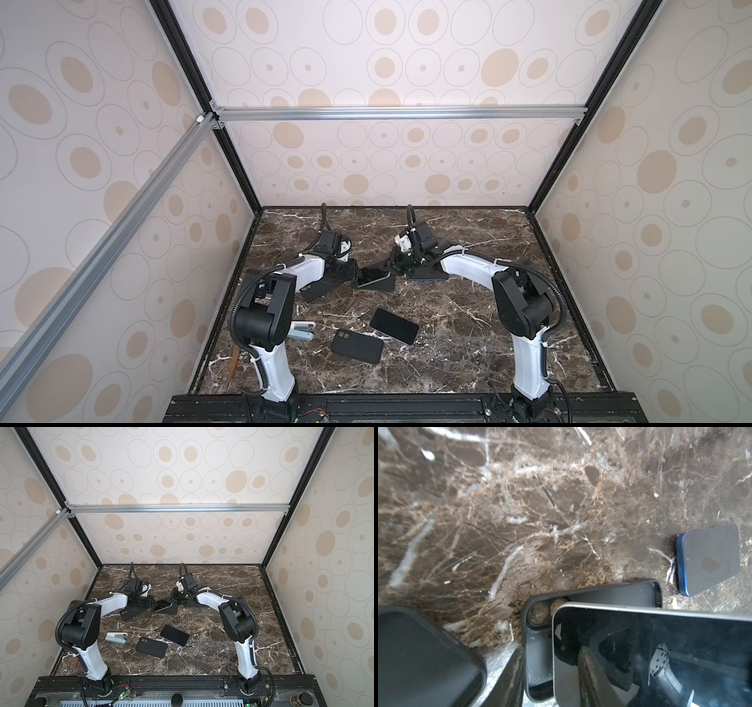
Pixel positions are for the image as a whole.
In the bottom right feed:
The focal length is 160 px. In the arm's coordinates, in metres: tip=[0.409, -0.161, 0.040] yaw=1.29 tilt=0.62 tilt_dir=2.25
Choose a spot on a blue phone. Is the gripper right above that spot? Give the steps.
Blue phone: at (708, 562)
Going straight down, the gripper lands at: (536, 639)
Gap right in the image ≈ 0.224 m
Gap up in the image ≈ 0.057 m
Image right, in the arm's axes = (cos(yaw), sin(yaw)) = (cos(1.29), sin(1.29)) = (0.277, 0.961)
Image up, in the arm's axes = (-sin(yaw), cos(yaw)) = (-0.961, 0.277)
Move = gap right × image right + gap up × image up = 0.224 × (0.277, 0.961) + 0.057 × (-0.961, 0.277) = (0.007, 0.231) m
New position = tip + move = (0.409, -0.161) + (0.007, 0.231) = (0.416, 0.070) m
Length of the move = √(0.007² + 0.231²) = 0.231 m
Lined up (within 0.02 m)? 0.231 ≥ 0.02, so no
